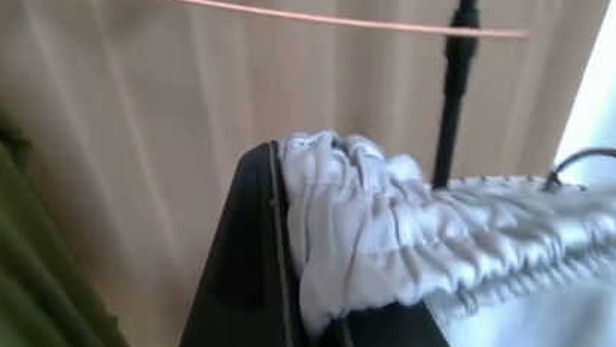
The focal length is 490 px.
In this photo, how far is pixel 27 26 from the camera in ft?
1.610

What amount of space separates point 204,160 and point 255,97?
119mm

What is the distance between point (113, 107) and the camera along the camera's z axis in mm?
594

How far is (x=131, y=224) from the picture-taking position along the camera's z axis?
27.56 inches

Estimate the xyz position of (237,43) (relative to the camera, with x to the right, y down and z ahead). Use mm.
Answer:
(-95, -174, 645)

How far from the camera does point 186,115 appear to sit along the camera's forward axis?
0.658 m

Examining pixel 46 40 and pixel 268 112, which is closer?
pixel 46 40

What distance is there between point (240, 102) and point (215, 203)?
0.176 meters

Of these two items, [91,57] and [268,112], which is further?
[268,112]

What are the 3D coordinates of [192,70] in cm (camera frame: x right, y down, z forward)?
(-15.3, -13.6, 62.8)

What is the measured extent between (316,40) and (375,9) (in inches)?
4.32

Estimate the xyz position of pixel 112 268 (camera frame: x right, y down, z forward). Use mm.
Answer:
(-306, 149, 726)

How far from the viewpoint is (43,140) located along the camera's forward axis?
1.862 feet

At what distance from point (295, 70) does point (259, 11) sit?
0.119 meters

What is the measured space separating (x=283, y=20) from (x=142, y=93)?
0.715 ft

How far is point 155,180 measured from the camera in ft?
2.245

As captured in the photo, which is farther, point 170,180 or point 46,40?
point 170,180

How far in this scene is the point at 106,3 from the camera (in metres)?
0.526

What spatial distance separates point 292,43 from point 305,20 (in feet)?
0.122

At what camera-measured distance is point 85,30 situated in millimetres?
527

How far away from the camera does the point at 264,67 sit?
2.260 feet
